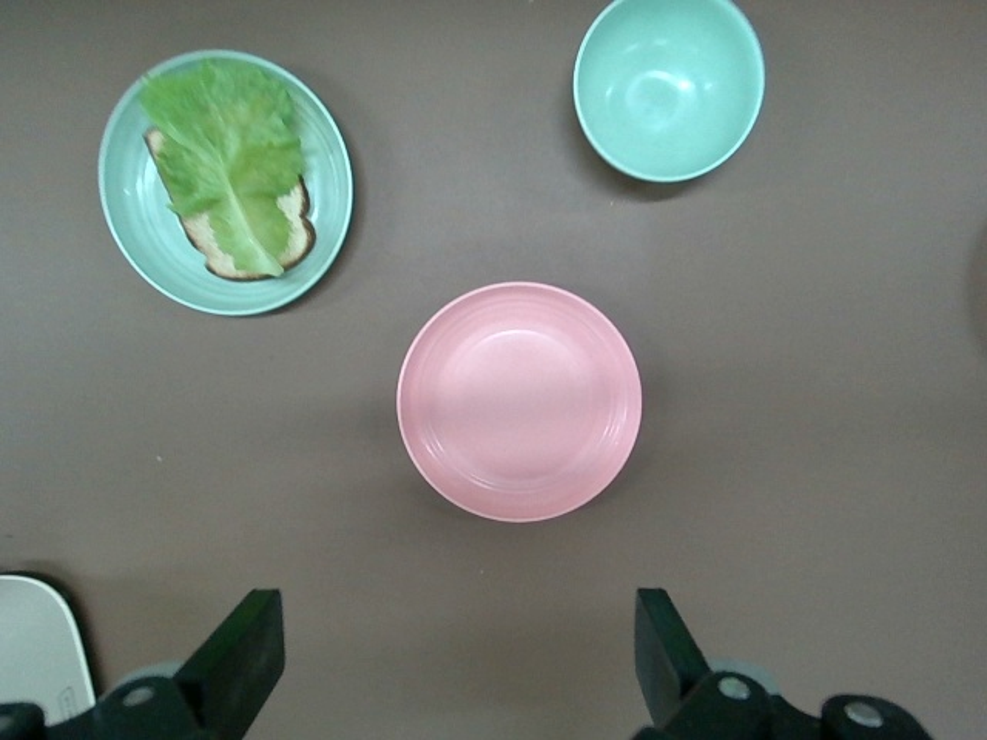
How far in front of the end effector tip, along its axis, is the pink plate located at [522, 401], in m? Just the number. 0.345
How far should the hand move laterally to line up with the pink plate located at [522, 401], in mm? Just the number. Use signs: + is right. +30
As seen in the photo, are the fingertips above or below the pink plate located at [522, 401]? below
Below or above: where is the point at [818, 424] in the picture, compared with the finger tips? above
